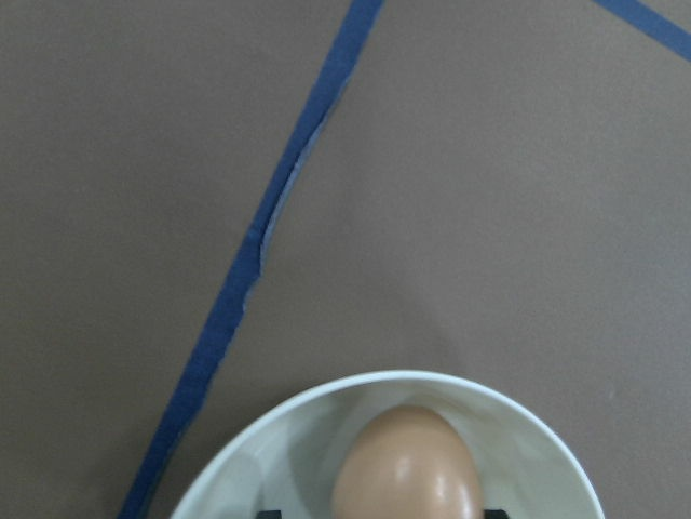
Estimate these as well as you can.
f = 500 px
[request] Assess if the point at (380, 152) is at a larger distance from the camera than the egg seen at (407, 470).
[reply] Yes
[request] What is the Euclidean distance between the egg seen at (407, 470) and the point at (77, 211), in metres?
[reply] 0.128
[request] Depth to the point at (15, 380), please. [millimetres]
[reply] 152
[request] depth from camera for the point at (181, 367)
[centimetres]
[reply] 16.1
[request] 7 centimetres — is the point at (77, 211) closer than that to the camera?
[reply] No
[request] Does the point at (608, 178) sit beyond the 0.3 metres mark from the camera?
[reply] No
